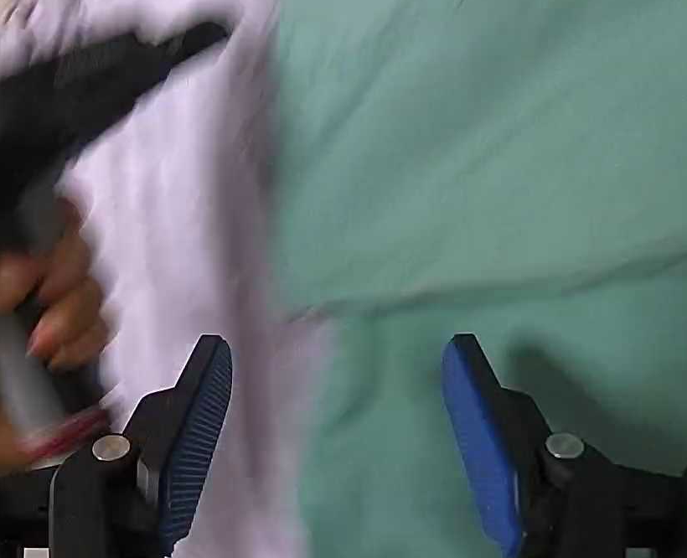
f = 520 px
Which of pixel (515, 187) and pixel (599, 493) is at the front, depth-wise? -> pixel (599, 493)
Which of pixel (215, 501) and pixel (219, 356) is at the front, depth-wise? -> pixel (219, 356)
Which of pixel (352, 232) and pixel (564, 64) is at the front, depth-wise? -> pixel (564, 64)
Please determine how far apart pixel (352, 232) and pixel (219, 356) are. No need to be exact. -> approximately 79 mm
Distance of pixel (170, 180) from the lens? No need to be exact. -> approximately 348 mm
